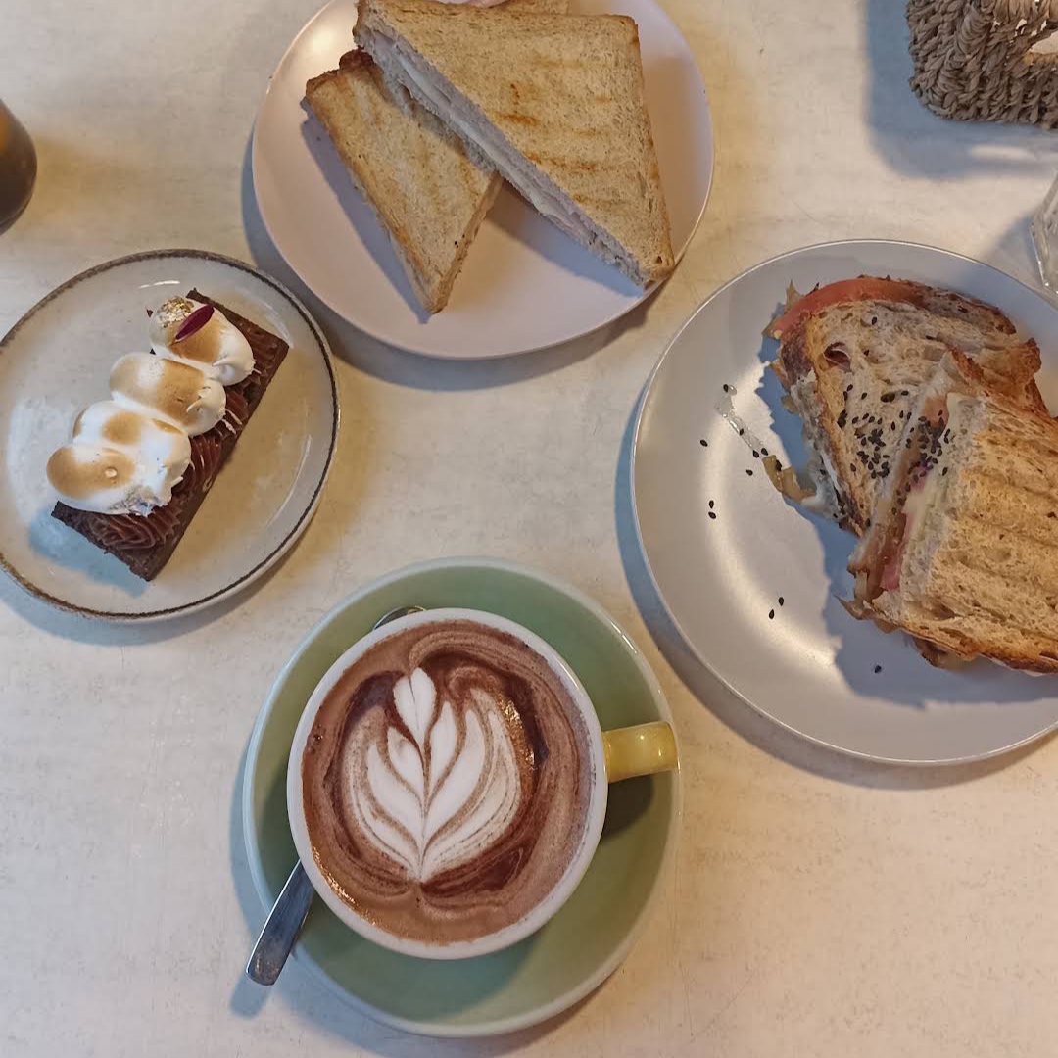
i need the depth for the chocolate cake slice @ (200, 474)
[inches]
18.6
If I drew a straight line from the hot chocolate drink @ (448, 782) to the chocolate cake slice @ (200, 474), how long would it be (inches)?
5.9
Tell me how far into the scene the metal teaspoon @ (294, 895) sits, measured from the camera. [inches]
16.6
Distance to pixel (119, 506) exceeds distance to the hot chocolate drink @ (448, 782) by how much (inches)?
2.5
